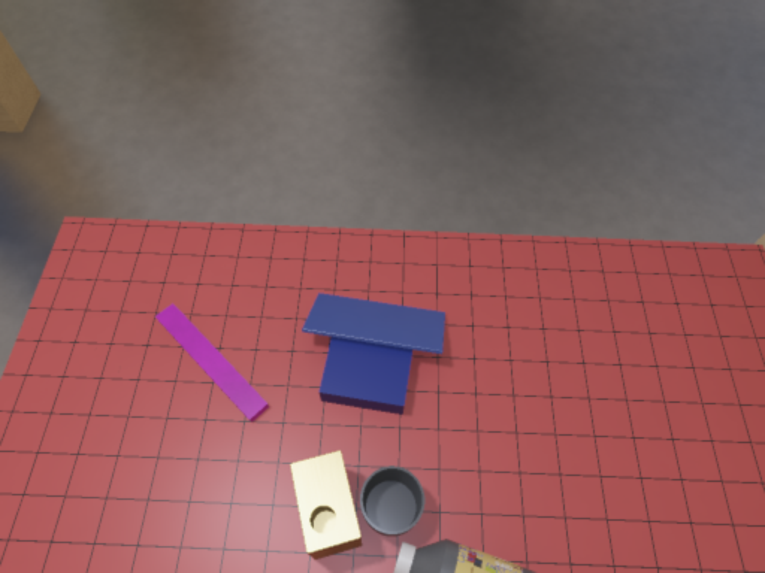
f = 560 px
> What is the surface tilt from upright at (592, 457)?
90 degrees
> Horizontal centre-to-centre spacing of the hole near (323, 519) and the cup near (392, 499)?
6.7cm
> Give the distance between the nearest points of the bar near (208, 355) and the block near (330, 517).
8.4cm
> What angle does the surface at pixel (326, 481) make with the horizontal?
0 degrees
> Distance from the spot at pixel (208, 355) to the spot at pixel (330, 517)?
23.4cm
